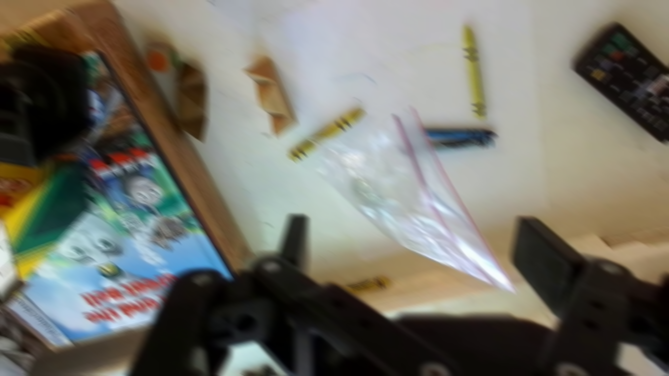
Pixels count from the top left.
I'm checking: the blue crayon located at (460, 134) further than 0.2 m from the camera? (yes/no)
Yes.
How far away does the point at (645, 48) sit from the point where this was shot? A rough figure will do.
0.32 m.
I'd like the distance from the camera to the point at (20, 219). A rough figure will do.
0.25 m.
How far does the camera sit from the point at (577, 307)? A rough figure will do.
0.09 m.
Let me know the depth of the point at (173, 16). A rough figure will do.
0.31 m.
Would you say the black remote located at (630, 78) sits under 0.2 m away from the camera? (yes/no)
No.
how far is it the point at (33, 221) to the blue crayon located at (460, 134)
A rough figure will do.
0.35 m.
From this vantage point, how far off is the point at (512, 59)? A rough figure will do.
0.34 m.
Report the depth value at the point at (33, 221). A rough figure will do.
0.26 m.
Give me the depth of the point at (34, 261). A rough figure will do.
0.27 m.
